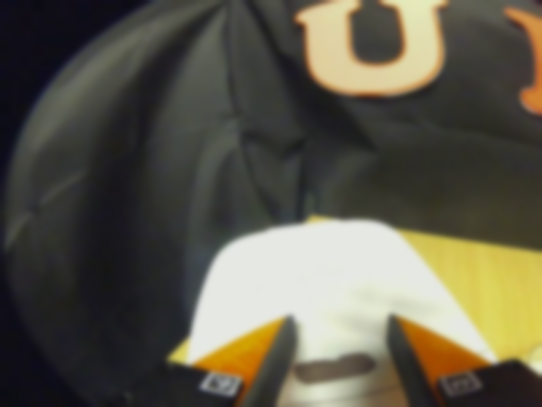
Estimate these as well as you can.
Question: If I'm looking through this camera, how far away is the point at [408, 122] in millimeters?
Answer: 260

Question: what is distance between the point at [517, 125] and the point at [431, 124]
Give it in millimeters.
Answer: 126

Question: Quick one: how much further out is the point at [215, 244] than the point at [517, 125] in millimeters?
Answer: 439

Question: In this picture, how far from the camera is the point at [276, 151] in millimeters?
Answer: 495

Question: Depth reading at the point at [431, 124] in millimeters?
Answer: 236

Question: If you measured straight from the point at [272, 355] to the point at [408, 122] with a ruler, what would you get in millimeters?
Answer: 335

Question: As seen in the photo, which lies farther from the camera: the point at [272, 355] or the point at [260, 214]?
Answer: point at [260, 214]

